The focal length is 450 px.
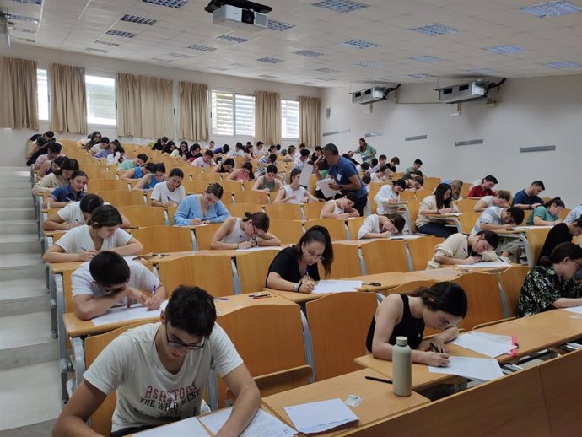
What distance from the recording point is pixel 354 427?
152 cm

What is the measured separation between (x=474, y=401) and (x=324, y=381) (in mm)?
603

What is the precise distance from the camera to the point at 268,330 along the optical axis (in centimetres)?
240

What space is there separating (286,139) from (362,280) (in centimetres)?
1511

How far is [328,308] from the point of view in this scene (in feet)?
8.61

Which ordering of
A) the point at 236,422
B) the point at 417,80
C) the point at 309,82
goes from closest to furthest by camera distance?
the point at 236,422
the point at 417,80
the point at 309,82

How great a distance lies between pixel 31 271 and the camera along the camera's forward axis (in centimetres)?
440

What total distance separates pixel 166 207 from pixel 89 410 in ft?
13.3

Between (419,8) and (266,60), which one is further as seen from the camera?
(266,60)

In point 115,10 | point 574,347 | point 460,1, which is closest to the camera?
point 574,347

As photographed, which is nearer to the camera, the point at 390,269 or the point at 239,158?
the point at 390,269

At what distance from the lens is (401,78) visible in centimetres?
1292

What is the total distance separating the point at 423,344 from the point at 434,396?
0.28 metres

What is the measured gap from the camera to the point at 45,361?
322 centimetres

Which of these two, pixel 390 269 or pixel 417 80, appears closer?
pixel 390 269

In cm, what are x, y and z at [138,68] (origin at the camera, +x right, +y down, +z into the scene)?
(-486, -478, 1445)

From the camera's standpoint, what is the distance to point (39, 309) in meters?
3.84

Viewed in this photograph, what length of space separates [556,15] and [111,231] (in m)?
6.42

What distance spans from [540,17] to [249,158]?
7.60 meters

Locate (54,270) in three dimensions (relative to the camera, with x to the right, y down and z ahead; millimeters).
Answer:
(-1527, 335, 2924)

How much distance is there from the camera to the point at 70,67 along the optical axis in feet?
43.5

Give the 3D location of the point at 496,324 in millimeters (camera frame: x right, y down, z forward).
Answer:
(1253, 646, 2764)

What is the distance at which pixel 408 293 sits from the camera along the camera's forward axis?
254cm
